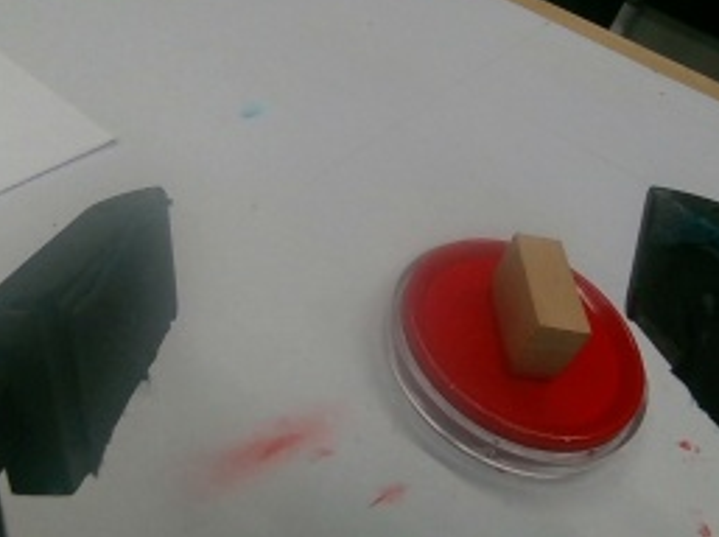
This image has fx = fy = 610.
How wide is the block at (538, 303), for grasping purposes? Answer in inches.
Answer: 0.9
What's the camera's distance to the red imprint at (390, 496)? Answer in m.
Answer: 0.153
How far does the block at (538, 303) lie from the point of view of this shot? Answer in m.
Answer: 0.161
